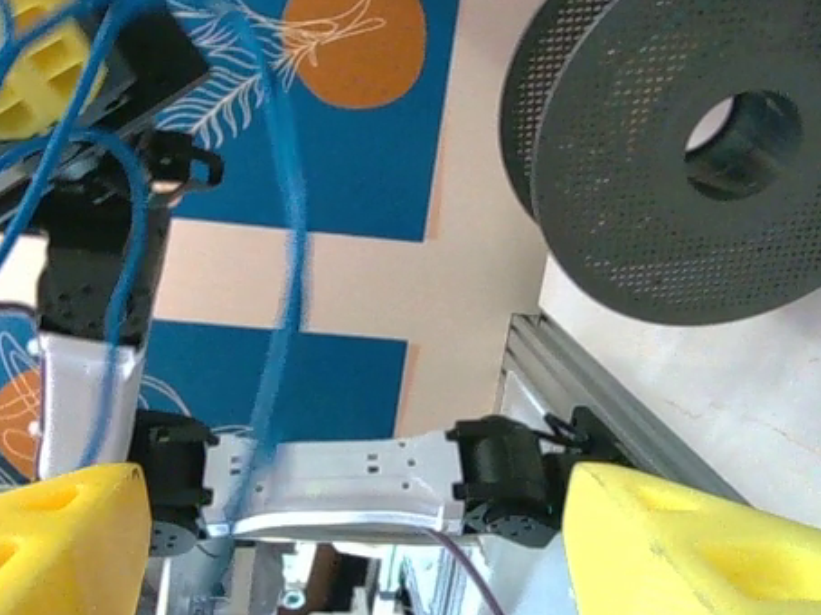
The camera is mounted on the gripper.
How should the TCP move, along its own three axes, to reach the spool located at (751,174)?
right: 19.3 cm / down: 5.2 cm / forward: 25.4 cm
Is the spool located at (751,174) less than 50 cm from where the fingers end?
yes
